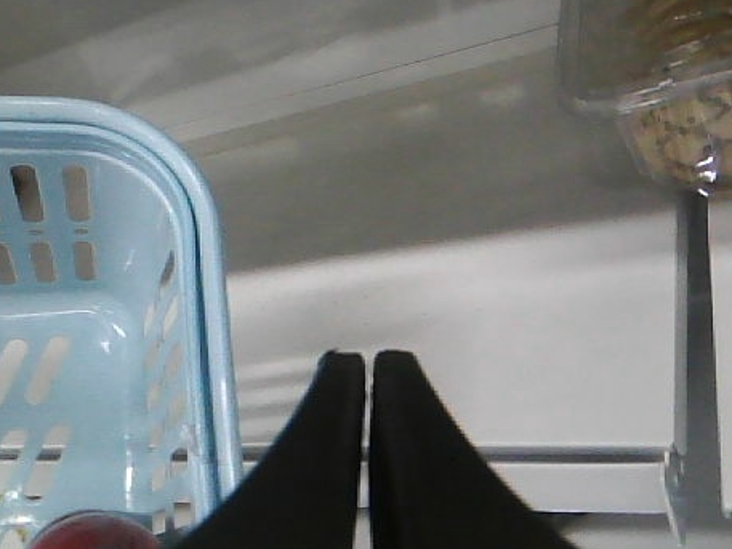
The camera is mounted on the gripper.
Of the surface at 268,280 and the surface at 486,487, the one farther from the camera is the surface at 268,280.
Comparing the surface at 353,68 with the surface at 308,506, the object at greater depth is the surface at 353,68.
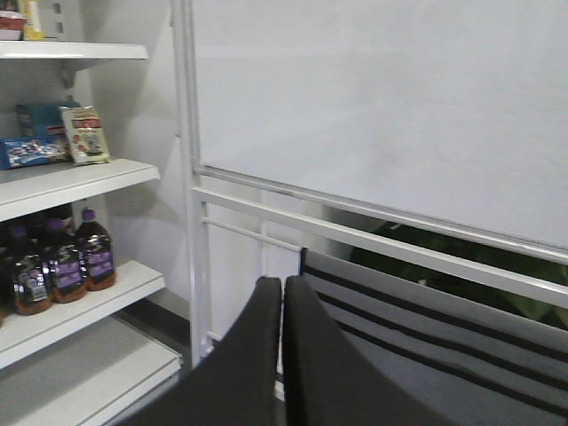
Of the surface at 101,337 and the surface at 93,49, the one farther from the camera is the surface at 101,337.
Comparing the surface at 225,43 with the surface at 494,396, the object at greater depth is the surface at 225,43.
